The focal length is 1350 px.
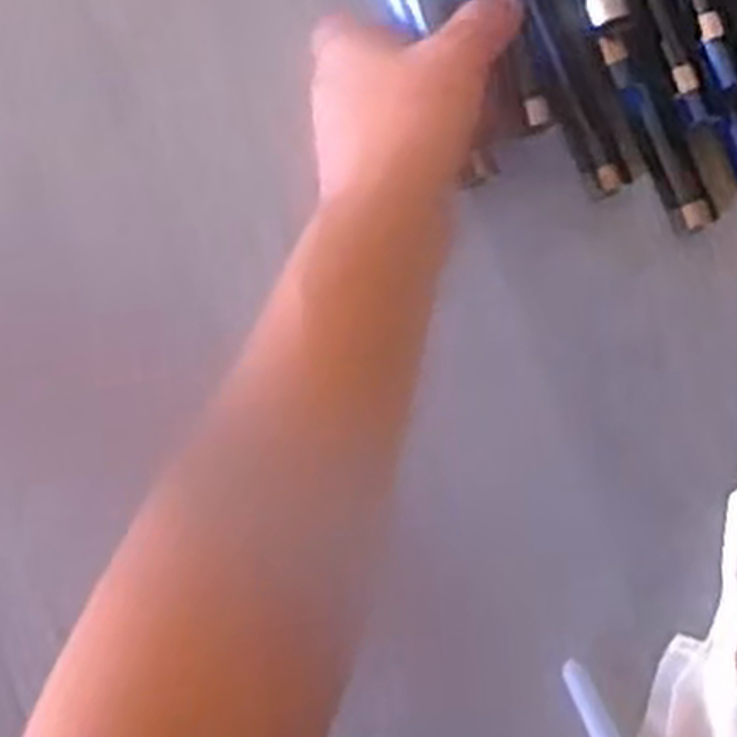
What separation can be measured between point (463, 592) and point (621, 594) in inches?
2.60

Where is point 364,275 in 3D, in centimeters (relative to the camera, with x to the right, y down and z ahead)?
(-0.1, -2.9, 42.7)

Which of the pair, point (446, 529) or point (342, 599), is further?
point (446, 529)

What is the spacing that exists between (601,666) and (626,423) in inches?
3.96

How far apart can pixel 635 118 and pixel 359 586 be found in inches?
9.69

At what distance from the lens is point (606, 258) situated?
56.0cm

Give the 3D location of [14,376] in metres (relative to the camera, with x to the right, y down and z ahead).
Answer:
(-0.146, 0.003, 0.590)

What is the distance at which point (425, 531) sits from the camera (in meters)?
0.564

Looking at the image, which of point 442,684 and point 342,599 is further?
point 442,684

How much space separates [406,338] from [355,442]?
41 millimetres

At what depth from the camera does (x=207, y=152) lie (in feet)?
1.914

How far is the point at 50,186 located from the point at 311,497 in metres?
0.249

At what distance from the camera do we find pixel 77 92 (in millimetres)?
592

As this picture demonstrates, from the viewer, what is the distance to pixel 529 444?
0.560 metres

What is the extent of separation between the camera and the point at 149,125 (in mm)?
589

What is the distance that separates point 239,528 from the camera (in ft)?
1.282

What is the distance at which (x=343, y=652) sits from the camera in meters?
0.405

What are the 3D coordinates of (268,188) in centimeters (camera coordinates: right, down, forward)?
(-4.1, -7.6, 57.9)

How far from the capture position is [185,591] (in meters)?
0.379

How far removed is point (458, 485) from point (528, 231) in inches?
4.32
